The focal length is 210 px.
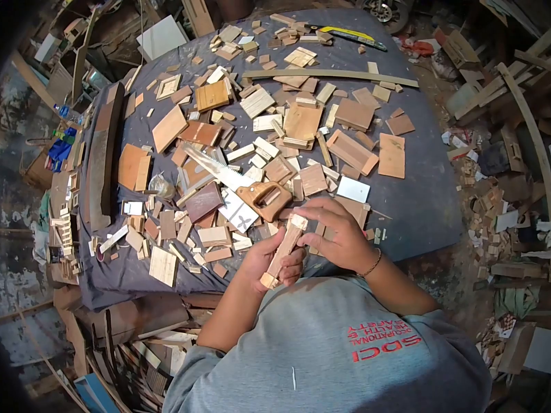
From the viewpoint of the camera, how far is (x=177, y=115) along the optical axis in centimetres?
68.0

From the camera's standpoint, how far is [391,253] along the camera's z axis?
1.824 feet

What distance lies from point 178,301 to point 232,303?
108.1cm

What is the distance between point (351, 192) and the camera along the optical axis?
58.8 cm

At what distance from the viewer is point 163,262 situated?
2.119 feet

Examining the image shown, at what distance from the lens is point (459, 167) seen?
46.04 inches

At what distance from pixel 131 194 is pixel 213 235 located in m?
0.43

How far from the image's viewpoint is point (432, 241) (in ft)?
1.74

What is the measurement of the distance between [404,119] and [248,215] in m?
0.61

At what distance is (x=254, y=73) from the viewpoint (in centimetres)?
65.7

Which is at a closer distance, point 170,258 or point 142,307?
point 170,258

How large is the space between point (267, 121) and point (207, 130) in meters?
0.20

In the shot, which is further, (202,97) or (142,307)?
(142,307)

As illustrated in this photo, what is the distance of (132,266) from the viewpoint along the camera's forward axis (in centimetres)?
67.6

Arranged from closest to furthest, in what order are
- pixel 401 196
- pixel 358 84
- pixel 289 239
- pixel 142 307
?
1. pixel 289 239
2. pixel 401 196
3. pixel 358 84
4. pixel 142 307

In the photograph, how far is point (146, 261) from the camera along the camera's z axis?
0.68 meters

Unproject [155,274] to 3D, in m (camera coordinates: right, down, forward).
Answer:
(-0.432, 0.237, 0.641)

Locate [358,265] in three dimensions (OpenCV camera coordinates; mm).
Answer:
(128, 92, 304)

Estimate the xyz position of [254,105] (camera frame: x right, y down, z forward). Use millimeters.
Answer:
(-76, -341, 656)

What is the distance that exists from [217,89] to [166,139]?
25.6 centimetres

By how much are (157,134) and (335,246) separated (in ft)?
2.51

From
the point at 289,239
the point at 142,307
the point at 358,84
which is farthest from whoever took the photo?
the point at 142,307

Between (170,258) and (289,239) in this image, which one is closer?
(289,239)
